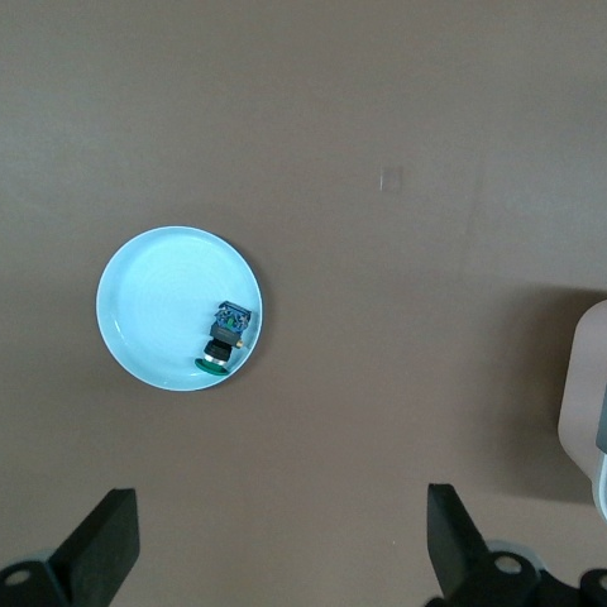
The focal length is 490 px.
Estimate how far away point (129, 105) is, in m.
0.527
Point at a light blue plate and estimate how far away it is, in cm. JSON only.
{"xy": [165, 283], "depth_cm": 55.0}
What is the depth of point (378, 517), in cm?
58.7
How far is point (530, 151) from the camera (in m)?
0.527
